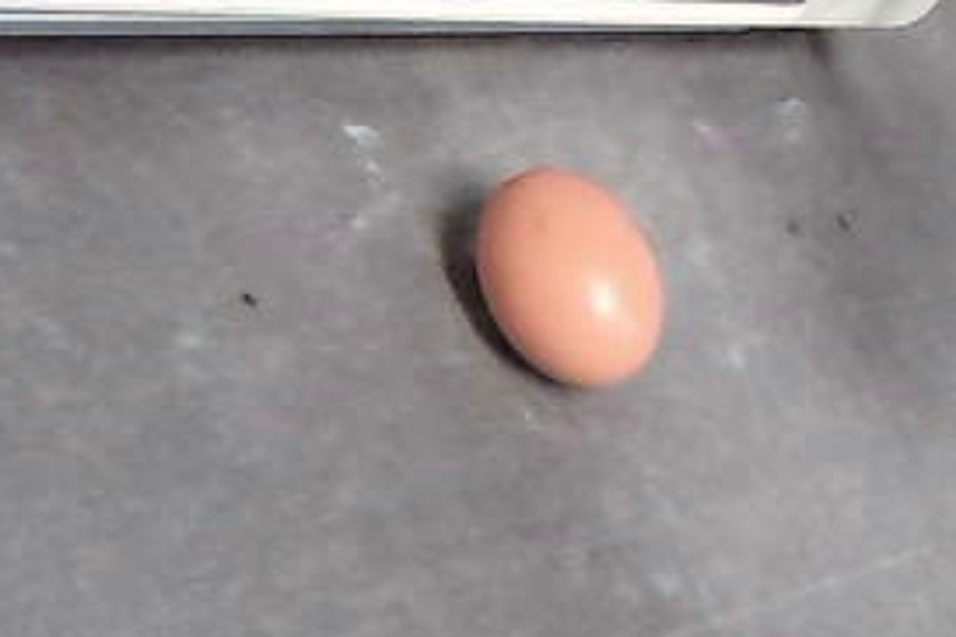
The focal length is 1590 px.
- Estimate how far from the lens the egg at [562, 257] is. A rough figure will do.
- 39 centimetres
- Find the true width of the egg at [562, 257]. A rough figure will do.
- 4 centimetres
